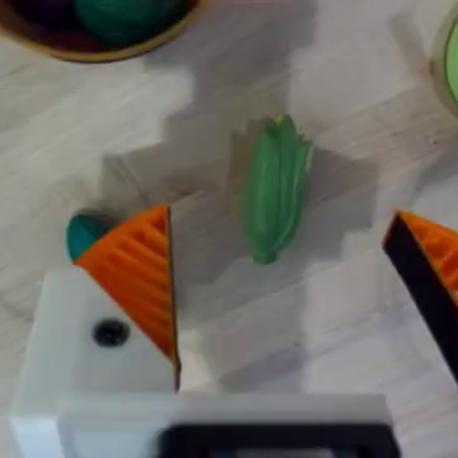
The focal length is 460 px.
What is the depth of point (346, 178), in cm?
31.2
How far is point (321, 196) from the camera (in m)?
0.314
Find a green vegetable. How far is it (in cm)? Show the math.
Pixel: (283, 150)
Opposite edges: (260, 264), (287, 116)
Span in the image = sqrt((287 - 260)^2 + (264 - 116)^2) = 150 px
Actual span ≈ 9.7 cm
Depth = focal length * actual span / span in the image = 460 * 9.7 / 150 = 29.7 cm
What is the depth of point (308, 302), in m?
0.327
